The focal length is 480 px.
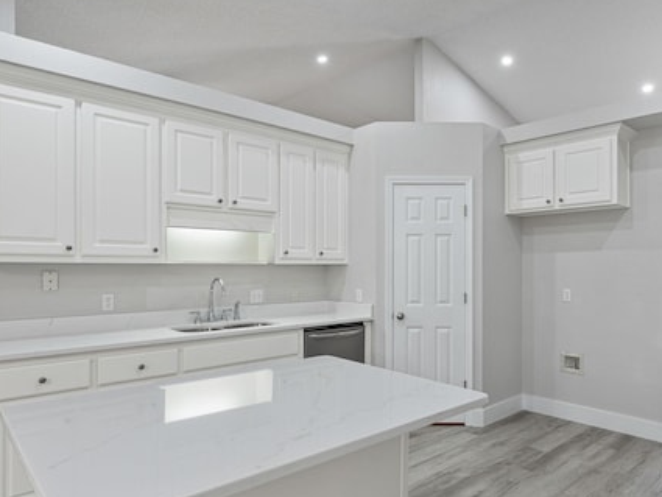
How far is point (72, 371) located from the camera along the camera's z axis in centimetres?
279

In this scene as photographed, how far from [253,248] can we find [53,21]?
209 cm

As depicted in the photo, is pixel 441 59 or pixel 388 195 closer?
pixel 388 195

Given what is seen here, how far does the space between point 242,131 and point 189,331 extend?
1.54 metres

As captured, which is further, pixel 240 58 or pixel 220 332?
pixel 240 58

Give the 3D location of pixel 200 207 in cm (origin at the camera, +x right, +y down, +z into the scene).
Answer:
(-92, -29, 365)

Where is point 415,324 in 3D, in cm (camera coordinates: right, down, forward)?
(75, 67, 410)

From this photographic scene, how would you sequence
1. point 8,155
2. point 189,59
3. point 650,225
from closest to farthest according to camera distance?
1. point 8,155
2. point 650,225
3. point 189,59

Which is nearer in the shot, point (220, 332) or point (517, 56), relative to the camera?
point (220, 332)

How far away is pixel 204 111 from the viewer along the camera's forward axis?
363cm

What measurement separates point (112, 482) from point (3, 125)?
8.49 ft

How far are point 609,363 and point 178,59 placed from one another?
457 cm

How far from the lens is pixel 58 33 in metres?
3.86

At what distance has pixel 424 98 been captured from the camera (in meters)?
4.84

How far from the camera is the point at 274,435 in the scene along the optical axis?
1258 millimetres

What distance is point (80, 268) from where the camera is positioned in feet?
11.2

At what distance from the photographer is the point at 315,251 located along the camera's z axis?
13.8 ft

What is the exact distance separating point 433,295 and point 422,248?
0.42 metres

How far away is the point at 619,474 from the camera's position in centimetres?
289

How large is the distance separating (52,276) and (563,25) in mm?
4706

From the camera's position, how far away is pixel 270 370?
6.66 ft

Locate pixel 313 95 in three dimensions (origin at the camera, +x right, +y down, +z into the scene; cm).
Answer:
(-17, -183, 591)

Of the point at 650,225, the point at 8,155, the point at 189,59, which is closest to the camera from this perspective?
the point at 8,155
